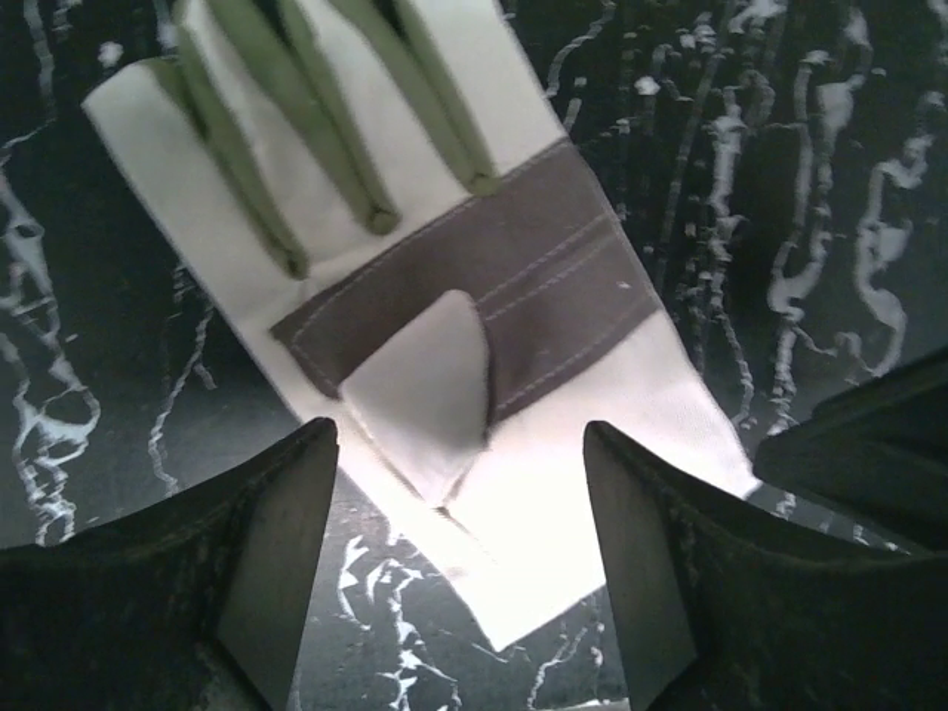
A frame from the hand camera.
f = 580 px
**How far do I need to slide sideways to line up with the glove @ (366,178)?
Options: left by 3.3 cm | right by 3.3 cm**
left by 3.3 cm

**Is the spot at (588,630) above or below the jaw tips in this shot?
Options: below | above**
below

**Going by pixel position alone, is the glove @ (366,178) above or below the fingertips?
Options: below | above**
above

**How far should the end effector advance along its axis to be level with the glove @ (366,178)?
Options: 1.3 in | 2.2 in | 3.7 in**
3.7 in

